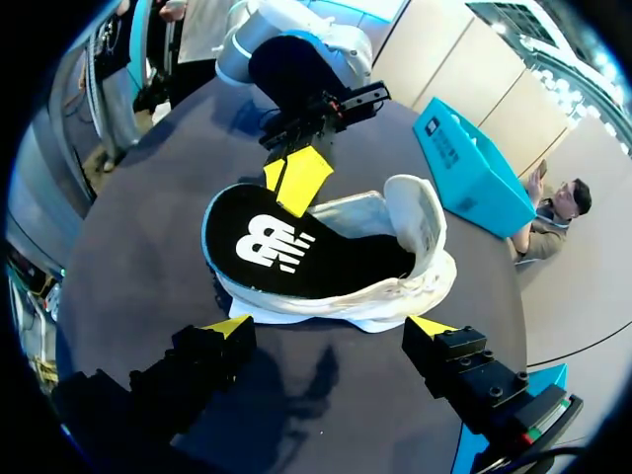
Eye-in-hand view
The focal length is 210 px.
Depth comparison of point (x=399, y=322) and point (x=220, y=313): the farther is point (x=399, y=322).
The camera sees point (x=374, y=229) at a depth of 17.4 centimetres.
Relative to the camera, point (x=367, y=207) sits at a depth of 16.4 centimetres.
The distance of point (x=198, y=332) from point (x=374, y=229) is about 14.8 centimetres.
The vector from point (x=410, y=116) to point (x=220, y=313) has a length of 82.4 centimetres.
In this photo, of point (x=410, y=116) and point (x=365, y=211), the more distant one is point (x=410, y=116).
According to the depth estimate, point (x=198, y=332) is 7.3 centimetres from the camera.
